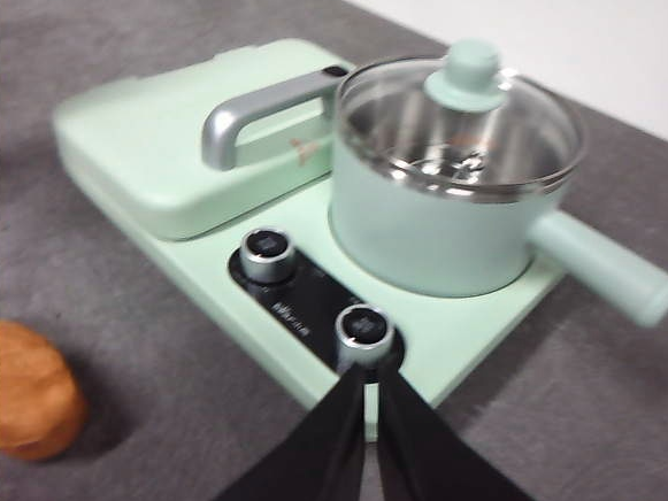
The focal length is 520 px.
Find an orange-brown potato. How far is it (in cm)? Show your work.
Location: (39, 400)
Opposite edges: (40, 336), (40, 459)
Apparent size = 459 - 336 = 123 px
Real size ≈ 6.7 cm
Distance from the camera = focal length * real size / apparent size = 520 * 6.7 / 123 = 28.3 cm
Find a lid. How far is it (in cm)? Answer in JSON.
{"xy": [453, 125], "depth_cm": 32.7}
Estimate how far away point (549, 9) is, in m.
0.667
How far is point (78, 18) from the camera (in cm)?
70.4
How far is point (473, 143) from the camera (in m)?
0.333
